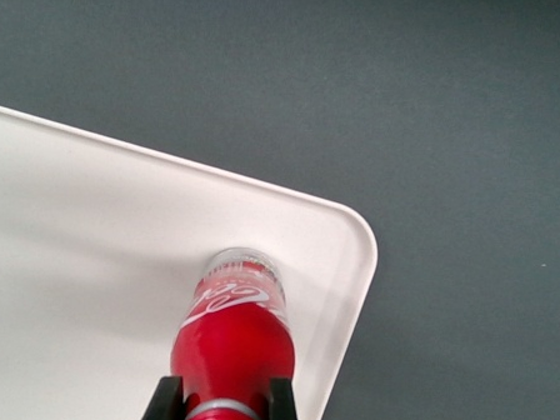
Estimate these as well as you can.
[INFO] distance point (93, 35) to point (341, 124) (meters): 0.15
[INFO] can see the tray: Yes.
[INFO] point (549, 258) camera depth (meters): 0.32
